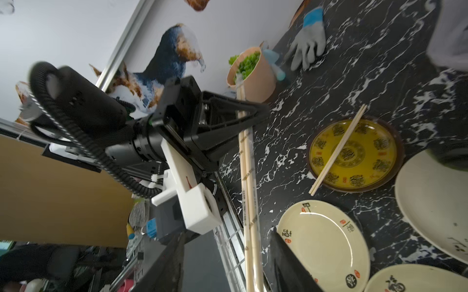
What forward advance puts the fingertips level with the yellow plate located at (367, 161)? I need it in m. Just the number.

0.197

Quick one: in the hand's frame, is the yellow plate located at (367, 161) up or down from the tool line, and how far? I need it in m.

0.066 down

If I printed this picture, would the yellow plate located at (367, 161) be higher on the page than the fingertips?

yes

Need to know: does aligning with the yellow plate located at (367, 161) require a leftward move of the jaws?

no

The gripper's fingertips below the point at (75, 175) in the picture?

yes

